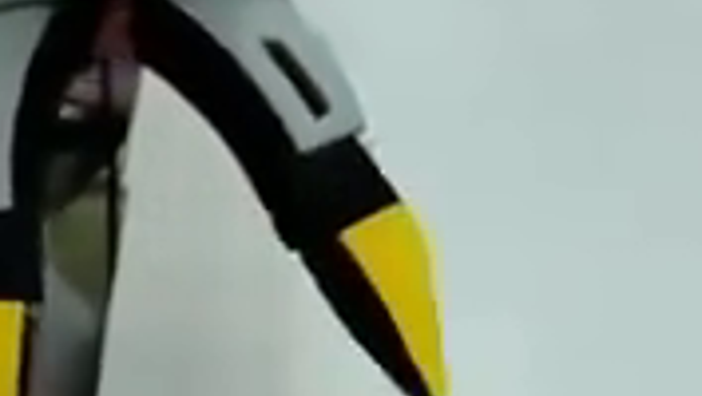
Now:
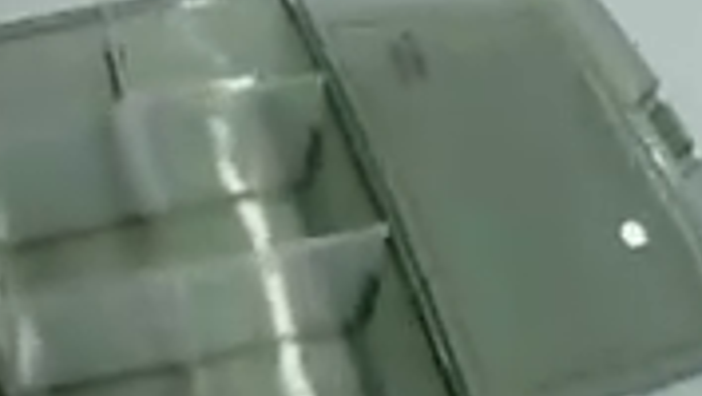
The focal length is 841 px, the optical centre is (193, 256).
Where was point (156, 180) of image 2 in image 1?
out of view
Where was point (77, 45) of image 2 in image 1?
out of view
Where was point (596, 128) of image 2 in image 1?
out of view
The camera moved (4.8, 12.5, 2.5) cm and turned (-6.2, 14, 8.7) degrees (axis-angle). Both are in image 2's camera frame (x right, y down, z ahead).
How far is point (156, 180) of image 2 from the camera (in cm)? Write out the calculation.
Same point in image 1: out of view, so can't triangulate
Estimated depth ≈ 25.8 cm
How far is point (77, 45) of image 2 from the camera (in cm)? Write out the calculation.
Same point in image 1: out of view, so can't triangulate
Estimated depth ≈ 26.5 cm
